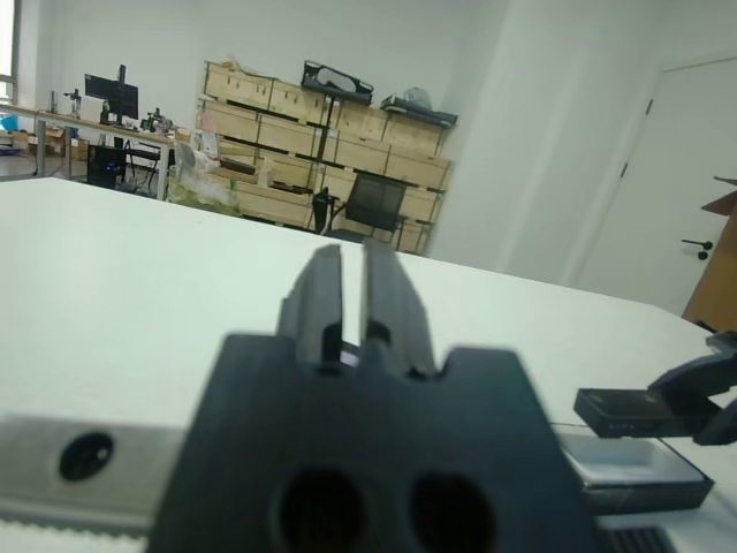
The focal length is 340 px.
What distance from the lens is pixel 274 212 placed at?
3.07 metres

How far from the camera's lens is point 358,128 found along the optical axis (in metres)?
3.17

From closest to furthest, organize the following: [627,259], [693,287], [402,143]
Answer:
[693,287]
[627,259]
[402,143]

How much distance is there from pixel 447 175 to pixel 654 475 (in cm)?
325.4

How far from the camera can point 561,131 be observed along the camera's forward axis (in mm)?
2872

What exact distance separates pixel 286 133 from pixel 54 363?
3.25 metres

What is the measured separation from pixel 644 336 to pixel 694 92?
3.01 meters

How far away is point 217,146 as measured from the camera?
9.500ft

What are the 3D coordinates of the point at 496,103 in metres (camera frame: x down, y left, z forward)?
(-1.464, -1.211, 2.824)

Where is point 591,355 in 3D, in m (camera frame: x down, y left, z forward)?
(0.094, -0.294, 0.414)

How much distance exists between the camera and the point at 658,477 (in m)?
0.20

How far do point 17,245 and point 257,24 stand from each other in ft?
12.46

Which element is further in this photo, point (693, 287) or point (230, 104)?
point (230, 104)

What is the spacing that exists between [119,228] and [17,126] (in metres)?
5.05

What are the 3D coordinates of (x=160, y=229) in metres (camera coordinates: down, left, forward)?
(-0.072, 0.283, 0.503)

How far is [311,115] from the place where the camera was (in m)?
3.09

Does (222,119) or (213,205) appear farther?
(222,119)

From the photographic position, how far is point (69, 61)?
341.8cm

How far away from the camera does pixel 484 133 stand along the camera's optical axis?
2.89 meters

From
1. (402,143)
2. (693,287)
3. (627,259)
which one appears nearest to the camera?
(693,287)

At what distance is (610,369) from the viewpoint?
385mm

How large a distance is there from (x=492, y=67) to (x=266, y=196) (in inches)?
85.04
